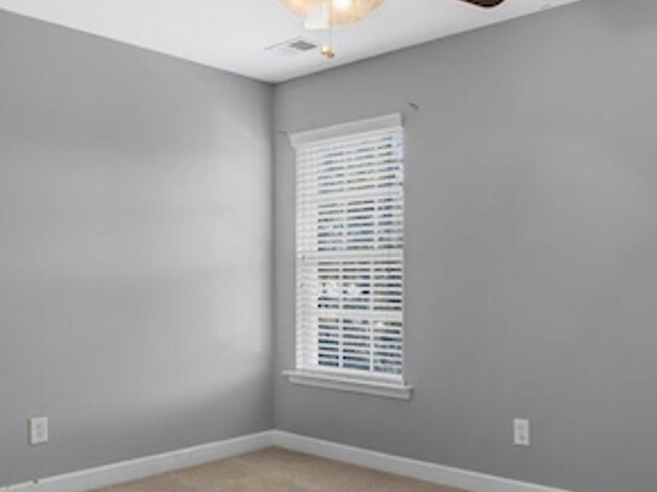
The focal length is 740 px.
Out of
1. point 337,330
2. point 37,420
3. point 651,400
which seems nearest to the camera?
point 651,400

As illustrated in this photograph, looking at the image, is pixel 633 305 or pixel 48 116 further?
pixel 48 116

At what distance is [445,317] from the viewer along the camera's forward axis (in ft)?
13.5

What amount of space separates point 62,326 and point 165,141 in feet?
4.14

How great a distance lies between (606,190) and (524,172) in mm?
462

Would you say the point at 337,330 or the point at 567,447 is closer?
the point at 567,447

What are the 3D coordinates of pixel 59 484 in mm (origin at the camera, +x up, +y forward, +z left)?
(-1279, 4004, 1422)

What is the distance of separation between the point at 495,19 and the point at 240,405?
2861 mm

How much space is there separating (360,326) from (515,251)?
48.2 inches

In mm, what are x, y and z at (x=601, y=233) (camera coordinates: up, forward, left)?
(57, 3482, -1325)

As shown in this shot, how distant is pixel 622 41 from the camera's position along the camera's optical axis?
3.46m

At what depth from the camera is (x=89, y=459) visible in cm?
415

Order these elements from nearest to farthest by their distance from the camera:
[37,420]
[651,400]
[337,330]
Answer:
[651,400] < [37,420] < [337,330]

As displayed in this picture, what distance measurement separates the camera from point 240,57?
4634mm

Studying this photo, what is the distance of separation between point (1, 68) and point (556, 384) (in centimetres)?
323

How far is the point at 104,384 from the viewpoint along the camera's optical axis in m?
4.24

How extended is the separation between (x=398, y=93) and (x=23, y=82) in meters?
2.03

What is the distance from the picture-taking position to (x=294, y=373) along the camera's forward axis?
16.2ft

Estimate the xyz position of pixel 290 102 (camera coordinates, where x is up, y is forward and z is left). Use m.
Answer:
(0.96, 5.07, 0.24)

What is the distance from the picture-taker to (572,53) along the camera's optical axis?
12.0ft

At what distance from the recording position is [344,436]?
462 centimetres

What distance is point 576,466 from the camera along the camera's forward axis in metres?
3.52

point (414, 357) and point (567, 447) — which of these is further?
point (414, 357)
